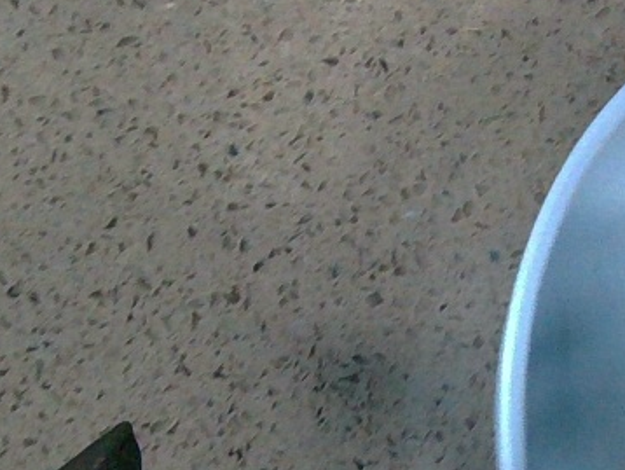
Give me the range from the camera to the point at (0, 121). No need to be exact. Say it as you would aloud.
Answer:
Fifteen centimetres.
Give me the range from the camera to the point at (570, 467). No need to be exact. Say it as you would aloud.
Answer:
Thirteen centimetres.
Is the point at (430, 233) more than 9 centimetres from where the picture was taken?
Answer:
Yes.
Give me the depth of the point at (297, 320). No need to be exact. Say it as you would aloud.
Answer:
Fourteen centimetres.
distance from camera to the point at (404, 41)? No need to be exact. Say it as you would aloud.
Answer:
Sixteen centimetres.
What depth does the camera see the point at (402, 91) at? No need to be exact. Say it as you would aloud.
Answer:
Sixteen centimetres.
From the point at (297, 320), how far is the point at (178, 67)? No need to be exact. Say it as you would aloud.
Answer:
Six centimetres.
